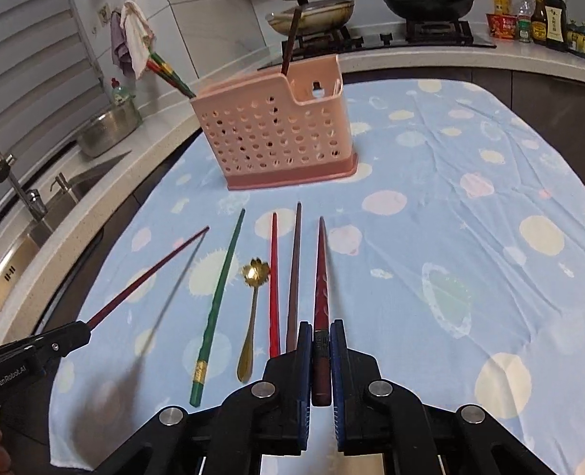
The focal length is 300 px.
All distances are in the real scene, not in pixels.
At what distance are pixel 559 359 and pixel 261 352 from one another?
0.23 metres

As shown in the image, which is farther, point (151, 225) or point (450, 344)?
point (151, 225)

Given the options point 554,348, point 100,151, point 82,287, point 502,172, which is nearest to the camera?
point 554,348

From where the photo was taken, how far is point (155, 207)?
46.4cm

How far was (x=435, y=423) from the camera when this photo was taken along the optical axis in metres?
0.06

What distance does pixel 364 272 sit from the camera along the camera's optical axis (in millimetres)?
248

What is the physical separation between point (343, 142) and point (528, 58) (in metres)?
0.66

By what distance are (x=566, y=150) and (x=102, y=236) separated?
121.5 centimetres

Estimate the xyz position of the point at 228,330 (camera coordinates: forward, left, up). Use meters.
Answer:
(0.246, 0.057, -0.079)

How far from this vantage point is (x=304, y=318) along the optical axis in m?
0.23

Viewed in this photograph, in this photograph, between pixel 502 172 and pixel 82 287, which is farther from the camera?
pixel 82 287

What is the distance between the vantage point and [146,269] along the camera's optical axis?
0.35 meters

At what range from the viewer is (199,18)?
807mm

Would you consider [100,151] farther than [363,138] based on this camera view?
Yes

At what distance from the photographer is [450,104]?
0.46m

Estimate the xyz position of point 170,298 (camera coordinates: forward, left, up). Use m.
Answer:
(0.298, 0.133, -0.063)

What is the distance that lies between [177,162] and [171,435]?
673mm

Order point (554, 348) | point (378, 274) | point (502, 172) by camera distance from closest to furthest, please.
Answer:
point (554, 348), point (378, 274), point (502, 172)

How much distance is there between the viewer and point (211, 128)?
0.36 m

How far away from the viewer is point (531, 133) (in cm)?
33.7

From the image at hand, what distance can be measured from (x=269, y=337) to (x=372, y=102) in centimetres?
49.6

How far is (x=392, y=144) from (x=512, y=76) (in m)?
0.55

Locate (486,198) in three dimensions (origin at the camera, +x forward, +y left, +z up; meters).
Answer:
(0.266, -0.204, 0.045)
